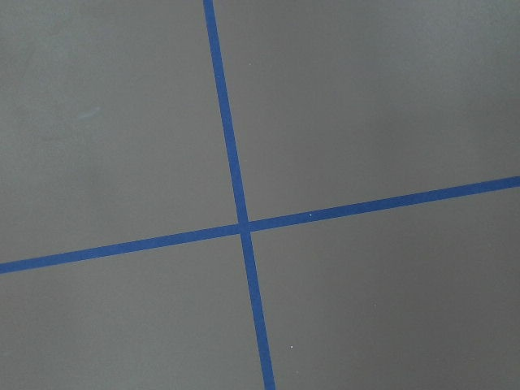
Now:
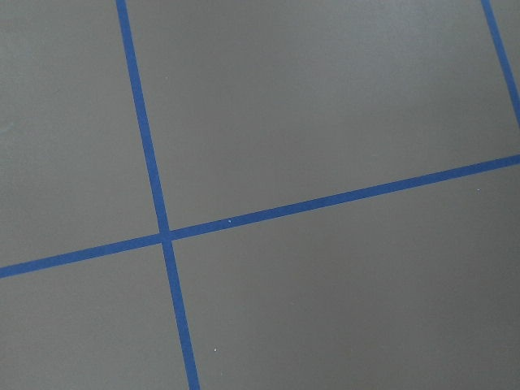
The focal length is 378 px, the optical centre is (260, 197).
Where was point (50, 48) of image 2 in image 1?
[135, 33]
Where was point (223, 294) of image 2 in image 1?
[301, 290]
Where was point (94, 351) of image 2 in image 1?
[171, 338]
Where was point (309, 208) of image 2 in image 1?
[397, 205]
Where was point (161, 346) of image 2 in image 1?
[236, 338]
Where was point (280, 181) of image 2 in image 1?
[366, 175]
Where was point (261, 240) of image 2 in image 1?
[343, 236]
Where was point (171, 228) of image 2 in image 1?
[249, 219]
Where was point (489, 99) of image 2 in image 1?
out of view
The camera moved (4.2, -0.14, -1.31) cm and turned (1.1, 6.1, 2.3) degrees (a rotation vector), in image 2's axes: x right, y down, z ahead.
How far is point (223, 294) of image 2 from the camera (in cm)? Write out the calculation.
In image 1: (301, 290)
Lens distortion: small
With the camera's turn undone = (301, 290) rotated by (-1.1, -6.1, -2.3) degrees = (265, 296)
Disparity in x = 265 - 223 = 42 px
Pixels from centre = 265 - 260 = 5 px
Depth = (focal length · move right - pixels from centre · move ahead) / disparity = (378 · 4.2 - 5 · (-1.31)) / 42 = (1587.6 - (-6.55)) / 42 = 1594.15 / 42 = 38.0 cm
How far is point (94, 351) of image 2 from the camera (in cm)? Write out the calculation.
In image 1: (171, 338)
Lens distortion: small
With the camera's turn undone = (171, 338) rotated by (-1.1, -6.1, -2.3) degrees = (133, 355)
Disparity in x = 133 - 94 = 39 px
Pixels from centre = 133 - 260 = -127 px
Depth = (focal length · move right - pixels from centre · move ahead) / disparity = (378 · 4.2 - (-127) · (-1.31)) / 39 = (1587.6 - 166.37) / 39 = 1421.23 / 39 = 36.4 cm
